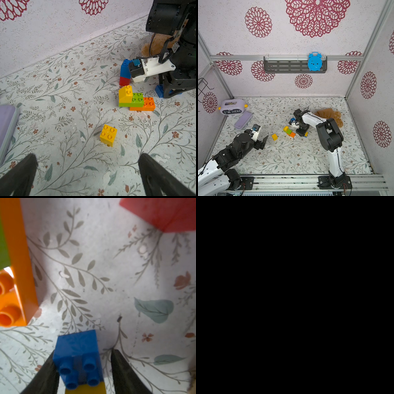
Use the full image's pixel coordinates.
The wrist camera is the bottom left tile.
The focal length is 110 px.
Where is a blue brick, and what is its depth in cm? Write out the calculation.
Location: (76, 347)
Edge pixels: (54, 364), (99, 357)
Size in pixels = sqrt((99 - 54)**2 + (364 - 357)**2) = 46 px
True size ~ 3.1 cm
Depth = focal length * true size / size in pixels = 110 * 3.1 / 46 = 7.4 cm
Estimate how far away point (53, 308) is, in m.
0.08
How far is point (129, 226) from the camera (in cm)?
6.2
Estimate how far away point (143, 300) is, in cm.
8.1
